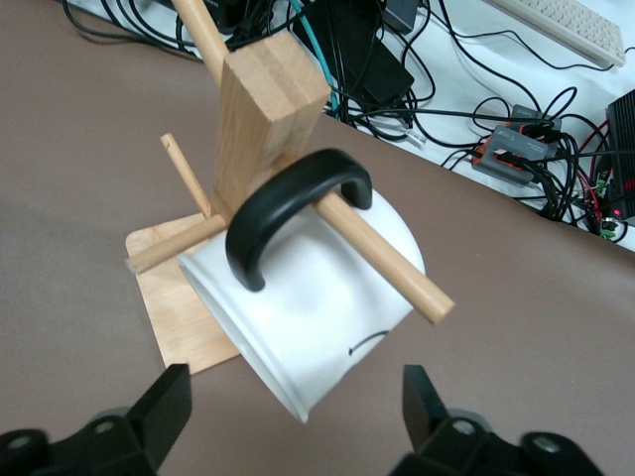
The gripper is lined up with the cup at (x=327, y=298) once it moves one centimetre to the right and four centimetres up.
